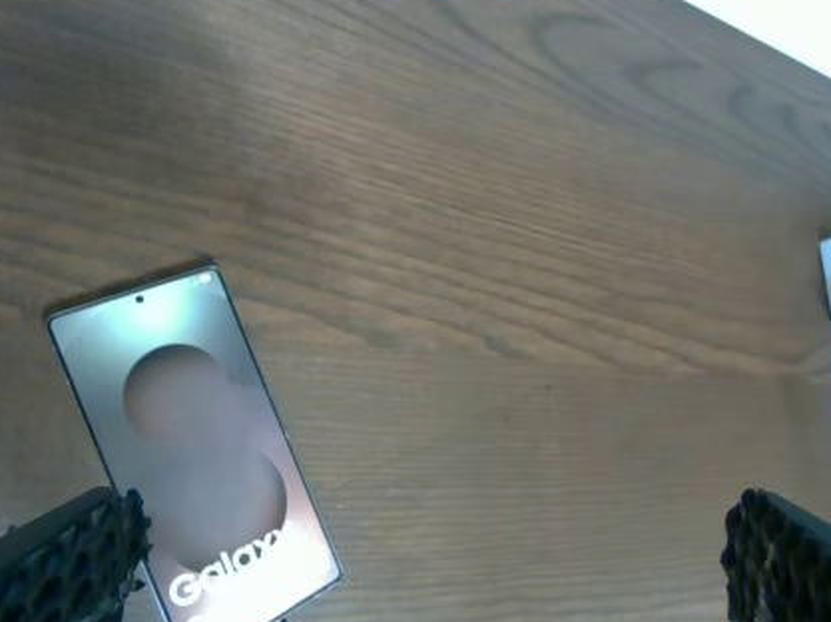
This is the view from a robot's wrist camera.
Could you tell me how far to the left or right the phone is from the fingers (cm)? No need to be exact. left by 13 cm
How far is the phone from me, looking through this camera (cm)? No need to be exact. 29 cm
